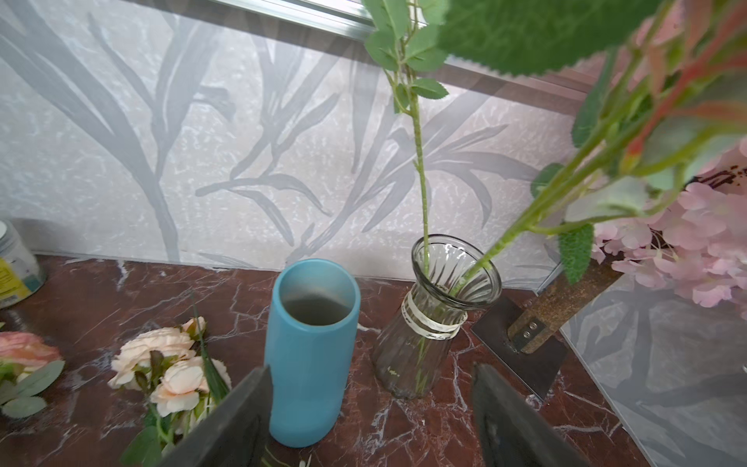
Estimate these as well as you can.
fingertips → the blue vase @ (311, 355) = 12.4 centimeters
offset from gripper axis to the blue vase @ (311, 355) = 4.7 centimeters to the left, 8.3 centimeters down
